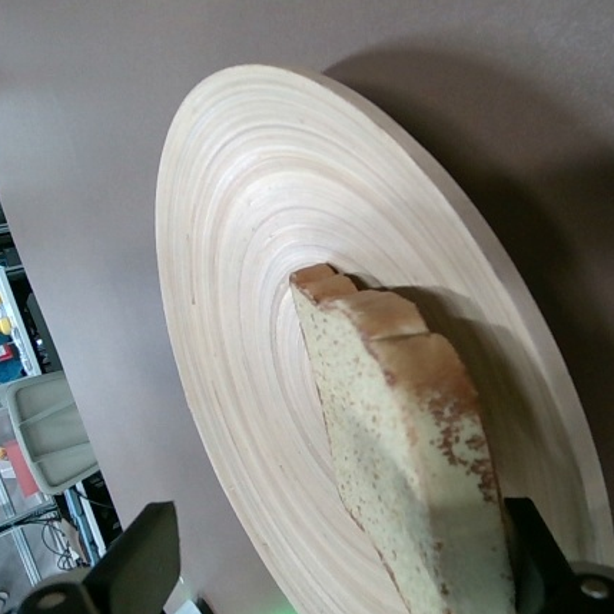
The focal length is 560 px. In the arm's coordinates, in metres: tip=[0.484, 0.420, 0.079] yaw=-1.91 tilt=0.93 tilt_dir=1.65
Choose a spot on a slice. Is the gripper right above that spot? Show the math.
Slice: pixel (417, 484)
Spot straight below the gripper: (380, 486)
Error right in the picture ≈ 0.026 m
Error up in the picture ≈ 0.024 m
Picture right, in the arm's axes = (cos(yaw), sin(yaw)) = (cos(-1.91), sin(-1.91)) = (-0.333, -0.943)
Picture up, in the arm's axes = (-sin(yaw), cos(yaw)) = (0.943, -0.333)
Move = error right × picture right + error up × picture up = 0.026 × (-0.333, -0.943) + 0.024 × (0.943, -0.333) = (0.014, -0.033) m
New position = tip + move = (0.484, 0.420) + (0.014, -0.033) = (0.498, 0.387) m
Distance to move = √(0.014² + (-0.033)²) = 0.036 m
Lined up (within 0.02 m)? 0.036 ≥ 0.02, so no
